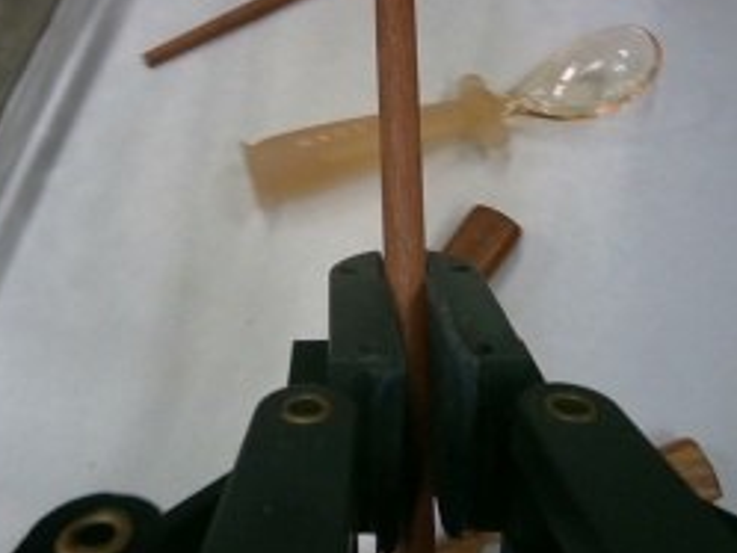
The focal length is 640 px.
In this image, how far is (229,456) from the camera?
17.4 centimetres

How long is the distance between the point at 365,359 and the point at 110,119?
16.1 cm

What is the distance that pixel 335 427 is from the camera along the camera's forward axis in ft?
0.223

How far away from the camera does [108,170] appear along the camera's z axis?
19.8 centimetres

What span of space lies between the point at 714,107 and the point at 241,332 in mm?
164

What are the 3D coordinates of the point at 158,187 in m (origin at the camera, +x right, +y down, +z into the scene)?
(-0.065, -0.028, 0.197)

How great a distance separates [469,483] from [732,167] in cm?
16.9

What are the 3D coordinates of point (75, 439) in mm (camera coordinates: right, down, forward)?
(-81, 45, 175)

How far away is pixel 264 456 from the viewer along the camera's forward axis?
63 millimetres

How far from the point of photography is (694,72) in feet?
0.690

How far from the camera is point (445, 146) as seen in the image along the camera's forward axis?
0.201m

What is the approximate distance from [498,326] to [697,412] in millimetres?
124

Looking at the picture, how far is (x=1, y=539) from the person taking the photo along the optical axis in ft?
0.550

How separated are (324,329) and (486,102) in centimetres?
8.4

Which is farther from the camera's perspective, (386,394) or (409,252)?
(409,252)

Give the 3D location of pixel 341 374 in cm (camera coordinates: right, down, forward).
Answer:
(-0.3, 1.2, 7.8)

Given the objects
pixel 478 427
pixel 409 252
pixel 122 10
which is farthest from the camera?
pixel 122 10

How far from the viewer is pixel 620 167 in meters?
0.200

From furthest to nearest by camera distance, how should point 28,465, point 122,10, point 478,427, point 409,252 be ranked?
point 122,10 > point 28,465 > point 409,252 > point 478,427

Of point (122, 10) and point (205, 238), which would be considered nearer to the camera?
point (205, 238)

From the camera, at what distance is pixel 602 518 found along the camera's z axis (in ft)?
0.179

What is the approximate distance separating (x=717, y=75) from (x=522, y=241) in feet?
0.292

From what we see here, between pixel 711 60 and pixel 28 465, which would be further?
pixel 711 60
